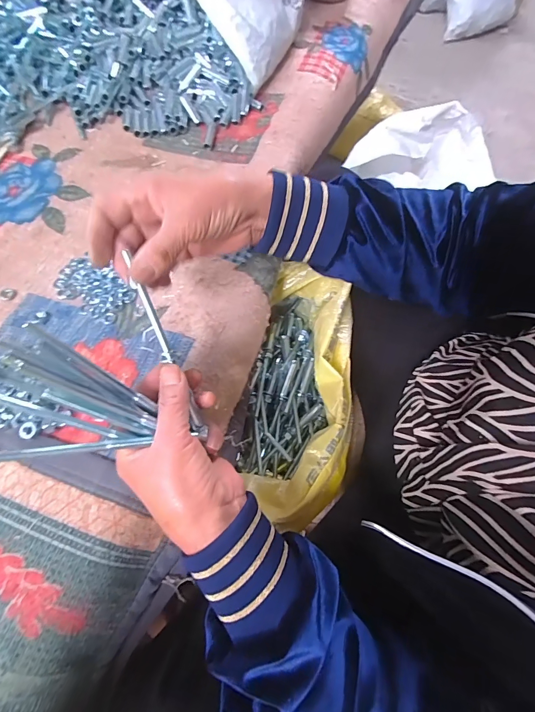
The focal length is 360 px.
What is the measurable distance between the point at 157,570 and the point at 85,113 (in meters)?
0.565

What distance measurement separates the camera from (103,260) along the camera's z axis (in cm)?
26.7

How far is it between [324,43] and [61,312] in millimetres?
610

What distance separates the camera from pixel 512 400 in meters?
0.241

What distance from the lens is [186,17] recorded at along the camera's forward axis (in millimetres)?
553

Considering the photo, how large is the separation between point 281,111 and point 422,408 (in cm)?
45.1

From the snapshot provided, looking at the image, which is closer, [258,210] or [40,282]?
[258,210]

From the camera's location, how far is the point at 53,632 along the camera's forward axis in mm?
248

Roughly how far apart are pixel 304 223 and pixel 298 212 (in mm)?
10

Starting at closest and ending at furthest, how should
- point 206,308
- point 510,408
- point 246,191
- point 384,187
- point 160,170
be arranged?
point 510,408 < point 246,191 < point 384,187 < point 206,308 < point 160,170

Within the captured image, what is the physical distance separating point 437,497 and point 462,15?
7.408ft

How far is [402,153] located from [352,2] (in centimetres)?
33.6

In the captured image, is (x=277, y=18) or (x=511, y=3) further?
(x=511, y=3)

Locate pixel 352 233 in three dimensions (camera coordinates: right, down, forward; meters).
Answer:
(0.069, -0.100, 0.295)

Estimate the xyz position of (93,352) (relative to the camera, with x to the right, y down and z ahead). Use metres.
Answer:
(-0.167, -0.003, 0.350)

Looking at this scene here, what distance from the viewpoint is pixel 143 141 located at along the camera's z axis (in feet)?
1.625

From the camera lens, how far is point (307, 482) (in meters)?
0.332

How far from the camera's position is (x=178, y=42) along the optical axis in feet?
1.794

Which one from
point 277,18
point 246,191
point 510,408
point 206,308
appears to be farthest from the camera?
point 277,18

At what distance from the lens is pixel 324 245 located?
307mm

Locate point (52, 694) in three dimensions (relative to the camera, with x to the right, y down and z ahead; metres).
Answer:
(-0.145, 0.229, 0.246)

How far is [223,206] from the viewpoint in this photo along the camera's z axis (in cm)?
26.3

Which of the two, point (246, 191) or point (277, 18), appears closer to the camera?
point (246, 191)
